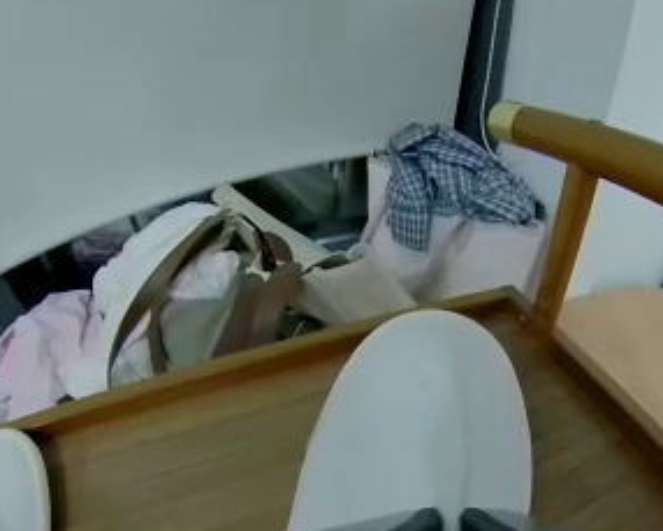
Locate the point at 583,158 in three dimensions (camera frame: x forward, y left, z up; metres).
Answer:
(0.148, -0.122, 0.062)

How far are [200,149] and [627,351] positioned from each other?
28.15 inches

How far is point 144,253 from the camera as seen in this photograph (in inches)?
19.36

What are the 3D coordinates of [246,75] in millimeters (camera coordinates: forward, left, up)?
(507, 129, 271)

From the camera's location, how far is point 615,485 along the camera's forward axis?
103 millimetres

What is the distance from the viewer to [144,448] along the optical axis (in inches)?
7.01

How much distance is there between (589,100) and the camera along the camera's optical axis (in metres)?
0.365

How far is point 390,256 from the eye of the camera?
60.1cm

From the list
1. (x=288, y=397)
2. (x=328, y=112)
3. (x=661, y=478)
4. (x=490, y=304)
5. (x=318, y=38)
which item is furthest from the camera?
(x=328, y=112)

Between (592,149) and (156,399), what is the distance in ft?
0.900

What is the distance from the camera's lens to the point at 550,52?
41.8 centimetres

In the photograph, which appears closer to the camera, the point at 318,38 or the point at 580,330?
the point at 580,330

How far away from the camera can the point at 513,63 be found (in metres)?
0.504

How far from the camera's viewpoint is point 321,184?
0.886 meters

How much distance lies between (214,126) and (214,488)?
19.72 inches

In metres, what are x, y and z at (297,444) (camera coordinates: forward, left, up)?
(0.167, 0.021, -0.089)

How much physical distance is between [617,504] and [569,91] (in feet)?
1.671

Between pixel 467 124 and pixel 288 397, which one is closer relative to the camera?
pixel 288 397

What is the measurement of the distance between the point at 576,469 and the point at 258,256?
1.250 feet

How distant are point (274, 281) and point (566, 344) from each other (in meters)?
0.278

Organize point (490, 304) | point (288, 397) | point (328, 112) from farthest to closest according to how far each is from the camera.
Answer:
1. point (328, 112)
2. point (490, 304)
3. point (288, 397)

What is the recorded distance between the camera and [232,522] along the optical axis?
0.454ft

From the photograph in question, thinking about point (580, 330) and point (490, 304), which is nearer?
point (490, 304)
